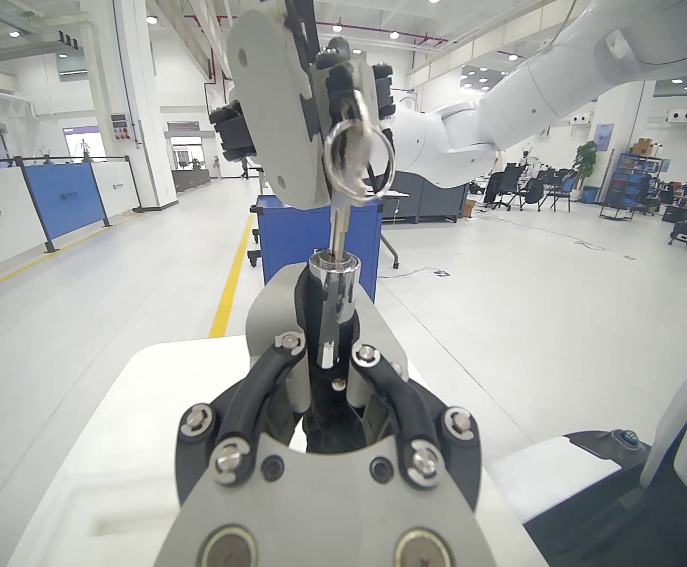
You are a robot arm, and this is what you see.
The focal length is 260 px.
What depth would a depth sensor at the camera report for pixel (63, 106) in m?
4.67
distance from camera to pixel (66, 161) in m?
3.60
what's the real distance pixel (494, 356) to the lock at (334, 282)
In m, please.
1.71
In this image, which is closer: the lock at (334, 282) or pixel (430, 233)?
lock at (334, 282)
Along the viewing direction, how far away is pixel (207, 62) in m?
6.27
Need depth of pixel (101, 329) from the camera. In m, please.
1.61
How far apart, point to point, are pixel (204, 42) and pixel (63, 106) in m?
3.59
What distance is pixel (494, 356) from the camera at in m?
1.46
